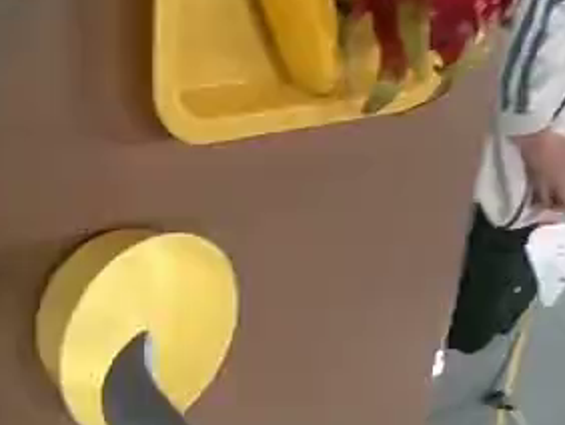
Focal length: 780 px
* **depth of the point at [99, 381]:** 43 cm
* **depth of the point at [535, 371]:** 326 cm
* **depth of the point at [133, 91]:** 42 cm
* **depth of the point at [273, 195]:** 53 cm
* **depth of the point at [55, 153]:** 40 cm
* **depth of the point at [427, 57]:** 44 cm
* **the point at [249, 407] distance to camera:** 57 cm
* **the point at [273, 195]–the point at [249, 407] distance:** 17 cm
